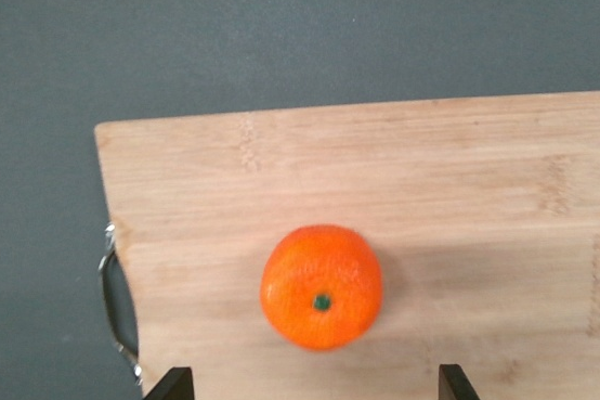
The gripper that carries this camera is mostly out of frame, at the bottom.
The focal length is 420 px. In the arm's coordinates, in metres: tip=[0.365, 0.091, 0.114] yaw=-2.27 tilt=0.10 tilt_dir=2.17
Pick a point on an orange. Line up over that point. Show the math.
Orange: at (321, 289)
Going straight down, the gripper lands at: (327, 332)
Offset right in the image ≈ -0.002 m
Offset up in the image ≈ 0.024 m
Image right, in the arm's axes = (cos(yaw), sin(yaw)) = (cos(-2.27), sin(-2.27)) = (-0.644, -0.765)
Image up, in the arm's axes = (-sin(yaw), cos(yaw)) = (0.765, -0.644)
Move = offset right · image right + offset up · image up = -0.002 · (-0.644, -0.765) + 0.024 · (0.765, -0.644) = (0.020, -0.014) m
New position = tip + move = (0.365, 0.091) + (0.020, -0.014) = (0.385, 0.077) m
Distance to move = √(0.020² + (-0.014)²) = 0.024 m
Already lined up (within 0.02 m)? 0.024 ≥ 0.02, so no
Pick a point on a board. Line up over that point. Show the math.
Board: at (498, 207)
Going straight down, the gripper lands at: (327, 332)
Offset right in the image ≈ 0.102 m
Offset up in the image ≈ 0.059 m
Image right, in the arm's axes = (cos(yaw), sin(yaw)) = (cos(-2.27), sin(-2.27)) = (-0.644, -0.765)
Image up, in the arm's axes = (-sin(yaw), cos(yaw)) = (0.765, -0.644)
Move = offset right · image right + offset up · image up = 0.102 · (-0.644, -0.765) + 0.059 · (0.765, -0.644) = (-0.021, -0.116) m
New position = tip + move = (0.365, 0.091) + (-0.021, -0.116) = (0.344, -0.025) m
Distance to move = √((-0.021)² + (-0.116)²) = 0.118 m
Already lined up (within 0.02 m)? 0.118 ≥ 0.02, so no
